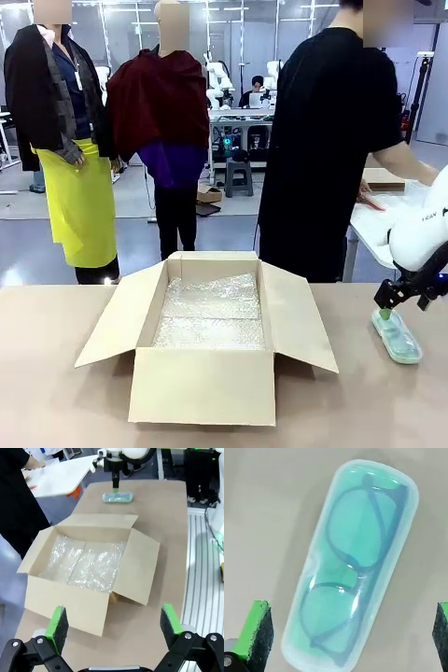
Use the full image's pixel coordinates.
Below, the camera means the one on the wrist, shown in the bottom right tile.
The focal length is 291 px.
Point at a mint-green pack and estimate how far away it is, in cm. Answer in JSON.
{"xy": [352, 577], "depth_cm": 21.3}
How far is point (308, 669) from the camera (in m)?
0.229
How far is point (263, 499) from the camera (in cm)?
21.0
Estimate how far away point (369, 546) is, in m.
0.208
